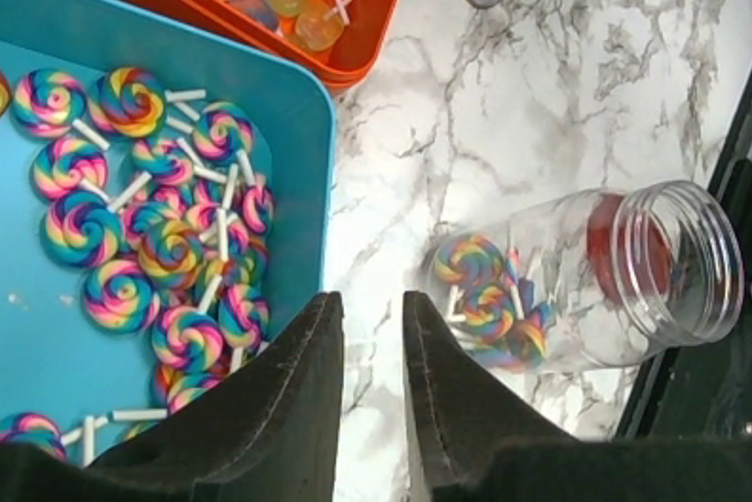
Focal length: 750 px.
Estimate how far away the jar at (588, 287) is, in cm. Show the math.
Real span ≈ 6.9 cm
Edge pixels: (561, 197), (611, 365)
Apparent span = √((611 − 561)² + (365 − 197)²) = 175 px
Depth = focal length × real span ÷ apparent span = 750 × 6.9 ÷ 175 = 29.6 cm
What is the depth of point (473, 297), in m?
0.341
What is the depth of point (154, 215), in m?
0.276
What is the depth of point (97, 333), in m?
0.266
